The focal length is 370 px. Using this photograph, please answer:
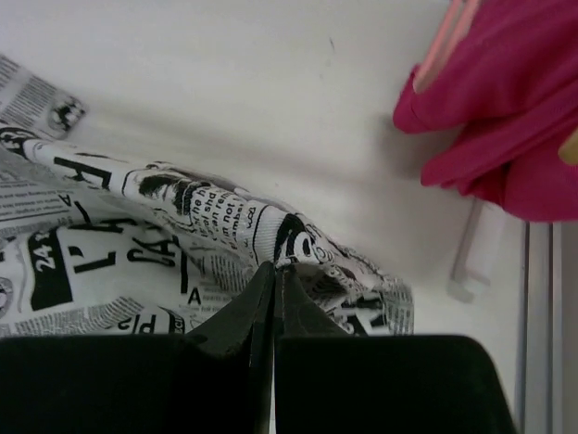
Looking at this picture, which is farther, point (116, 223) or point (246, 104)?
point (246, 104)

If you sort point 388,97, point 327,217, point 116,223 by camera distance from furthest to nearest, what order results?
point 388,97 → point 327,217 → point 116,223

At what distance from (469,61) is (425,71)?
0.056 m

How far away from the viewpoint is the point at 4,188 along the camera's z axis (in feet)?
0.959

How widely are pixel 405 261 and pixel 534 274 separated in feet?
0.505

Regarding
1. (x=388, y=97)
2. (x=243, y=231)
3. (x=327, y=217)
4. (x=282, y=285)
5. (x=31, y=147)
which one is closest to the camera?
(x=282, y=285)

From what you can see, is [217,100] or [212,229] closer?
[212,229]

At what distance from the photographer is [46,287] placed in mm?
298

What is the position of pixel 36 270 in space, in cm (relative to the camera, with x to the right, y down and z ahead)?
(-20.9, 4.4, 30.0)

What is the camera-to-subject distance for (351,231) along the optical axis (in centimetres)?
38.7

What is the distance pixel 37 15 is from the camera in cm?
42.7

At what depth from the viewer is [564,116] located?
0.203m

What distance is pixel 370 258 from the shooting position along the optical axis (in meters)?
0.381

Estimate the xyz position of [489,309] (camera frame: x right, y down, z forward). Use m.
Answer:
(0.210, 0.097, 0.378)

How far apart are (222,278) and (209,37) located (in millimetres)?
304

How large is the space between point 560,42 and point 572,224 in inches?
12.14

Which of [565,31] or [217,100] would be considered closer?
[565,31]

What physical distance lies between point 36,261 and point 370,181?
0.327 meters

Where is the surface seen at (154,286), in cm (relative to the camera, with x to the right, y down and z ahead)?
(-11.3, 5.8, 30.7)

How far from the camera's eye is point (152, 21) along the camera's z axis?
0.440 meters

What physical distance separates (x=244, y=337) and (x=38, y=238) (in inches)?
12.12

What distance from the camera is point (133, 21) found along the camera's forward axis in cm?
43.8

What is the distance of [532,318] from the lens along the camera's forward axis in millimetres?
386
